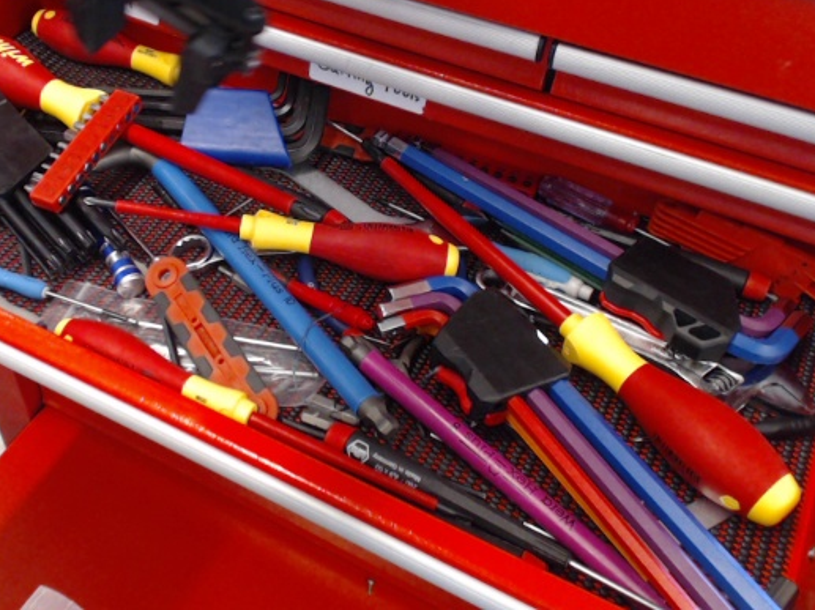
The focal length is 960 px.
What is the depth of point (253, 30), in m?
0.36
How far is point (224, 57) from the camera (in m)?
0.38
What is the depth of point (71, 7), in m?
0.40
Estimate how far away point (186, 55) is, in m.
0.38
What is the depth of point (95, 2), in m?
0.40
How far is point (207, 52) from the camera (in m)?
0.37
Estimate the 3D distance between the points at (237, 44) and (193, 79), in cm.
2.4
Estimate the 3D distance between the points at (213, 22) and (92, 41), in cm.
7.3
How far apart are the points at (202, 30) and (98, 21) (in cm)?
6.0
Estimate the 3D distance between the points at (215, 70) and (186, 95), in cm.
2.5
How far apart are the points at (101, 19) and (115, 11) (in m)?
0.01
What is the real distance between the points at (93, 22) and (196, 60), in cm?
6.1
